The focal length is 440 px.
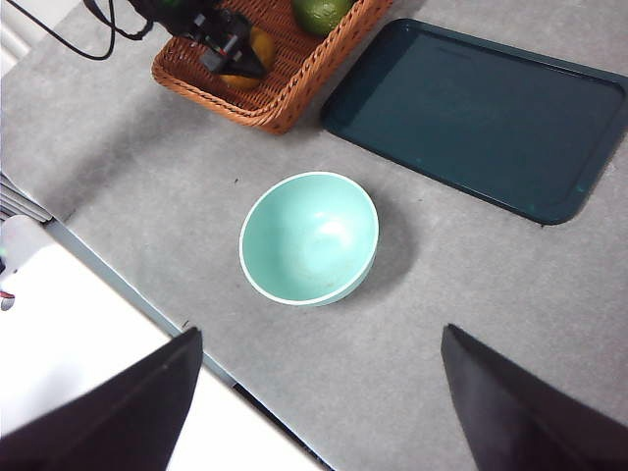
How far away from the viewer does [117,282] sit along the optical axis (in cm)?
46.9

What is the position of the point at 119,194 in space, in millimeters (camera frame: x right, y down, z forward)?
(-236, -46, 518)

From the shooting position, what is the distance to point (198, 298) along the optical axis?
0.43 meters

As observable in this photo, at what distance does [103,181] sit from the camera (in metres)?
0.54

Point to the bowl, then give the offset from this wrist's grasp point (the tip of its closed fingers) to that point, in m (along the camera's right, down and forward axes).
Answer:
(308, 238), offset (-0.014, -0.025, 0.295)

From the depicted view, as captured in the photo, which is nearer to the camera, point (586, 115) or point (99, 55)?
point (586, 115)

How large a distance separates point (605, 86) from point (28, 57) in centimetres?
79.0

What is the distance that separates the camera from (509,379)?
8.9cm

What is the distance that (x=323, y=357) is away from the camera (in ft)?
1.23

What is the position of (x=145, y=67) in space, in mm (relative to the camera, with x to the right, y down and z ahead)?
(-239, -228, 605)

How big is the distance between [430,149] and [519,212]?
102mm

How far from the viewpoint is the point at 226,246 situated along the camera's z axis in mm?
449

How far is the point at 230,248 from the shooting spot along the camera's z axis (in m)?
0.45

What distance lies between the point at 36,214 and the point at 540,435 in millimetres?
608

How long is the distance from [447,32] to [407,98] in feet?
0.29

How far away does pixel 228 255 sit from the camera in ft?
1.46

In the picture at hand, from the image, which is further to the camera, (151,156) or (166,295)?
(151,156)

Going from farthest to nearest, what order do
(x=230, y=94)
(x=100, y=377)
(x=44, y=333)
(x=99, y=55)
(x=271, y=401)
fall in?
(x=99, y=55) → (x=230, y=94) → (x=44, y=333) → (x=100, y=377) → (x=271, y=401)
